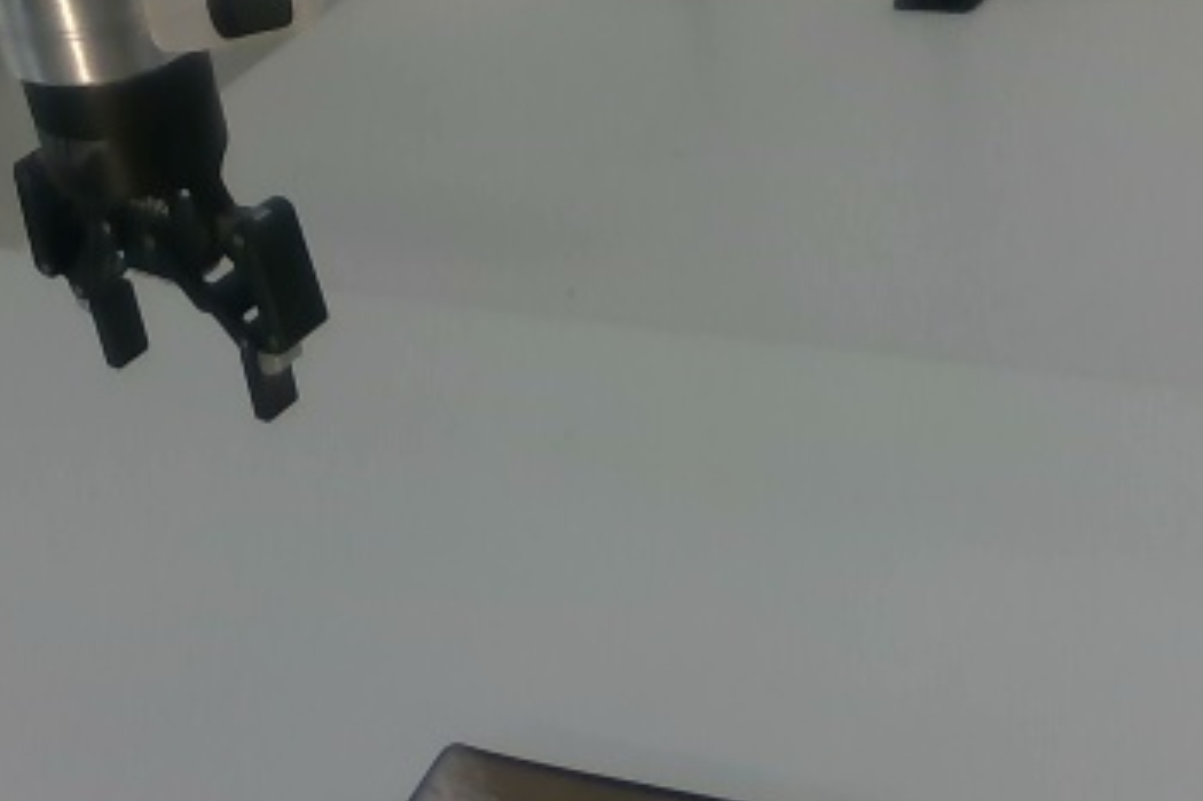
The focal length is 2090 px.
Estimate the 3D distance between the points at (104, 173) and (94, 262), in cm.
7.9
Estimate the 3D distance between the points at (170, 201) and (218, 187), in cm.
2.0
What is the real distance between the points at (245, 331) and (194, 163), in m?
0.074
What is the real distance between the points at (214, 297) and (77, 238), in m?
0.108
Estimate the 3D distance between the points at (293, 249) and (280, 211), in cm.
1.8
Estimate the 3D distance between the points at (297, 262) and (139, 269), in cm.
8.1
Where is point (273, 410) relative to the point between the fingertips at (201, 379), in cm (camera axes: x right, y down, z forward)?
3.6, 1.4, -3.1
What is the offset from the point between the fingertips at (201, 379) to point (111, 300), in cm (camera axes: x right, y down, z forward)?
-4.1, -3.5, 0.4
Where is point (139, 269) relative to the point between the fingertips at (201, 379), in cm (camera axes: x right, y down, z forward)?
-2.0, -4.6, -4.0
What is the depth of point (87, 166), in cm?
82.4
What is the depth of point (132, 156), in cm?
82.0
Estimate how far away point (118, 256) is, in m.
0.892
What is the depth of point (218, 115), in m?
0.846
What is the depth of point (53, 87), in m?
0.822
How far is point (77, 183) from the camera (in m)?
0.833
